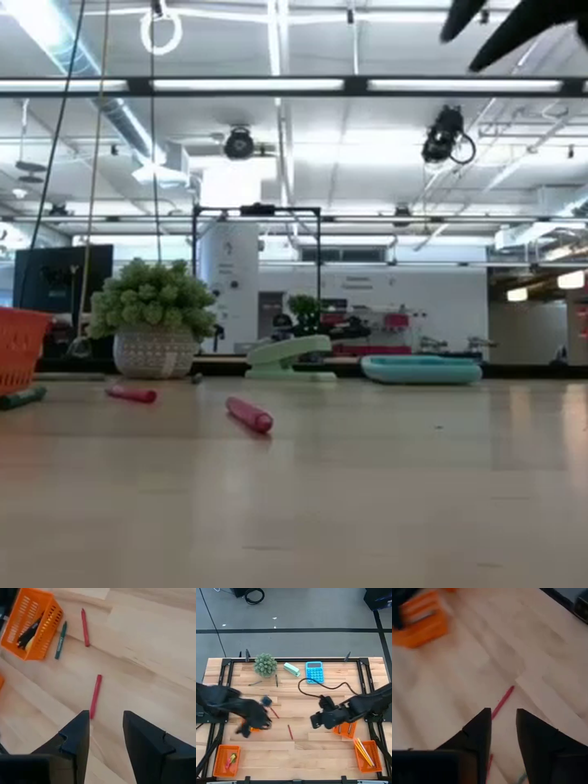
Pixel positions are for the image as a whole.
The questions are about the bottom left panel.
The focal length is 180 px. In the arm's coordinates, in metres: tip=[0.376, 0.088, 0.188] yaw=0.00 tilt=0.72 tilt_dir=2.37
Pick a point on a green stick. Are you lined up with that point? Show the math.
Green stick: pixel (61, 641)
Spot straight below the gripper: (166, 712)
Gap right in the image ≈ -0.215 m
Gap up in the image ≈ 0.156 m
Image right, in the arm's axes = (cos(yaw), sin(yaw)) = (cos(0.00), sin(0.00)) = (1.000, 0.000)
Image up, in the arm's axes = (-sin(yaw), cos(yaw)) = (0.000, 1.000)
Move = gap right × image right + gap up × image up = -0.215 × (1.000, 0.000) + 0.156 × (0.000, 1.000) = (-0.215, 0.156) m
Goal = tip + move = (0.376, 0.088) + (-0.215, 0.156) = (0.161, 0.244) m
Length of the move = √((-0.215)² + 0.156²) = 0.266 m
Lined up (within 0.02 m)? 0.266 ≥ 0.02, so no
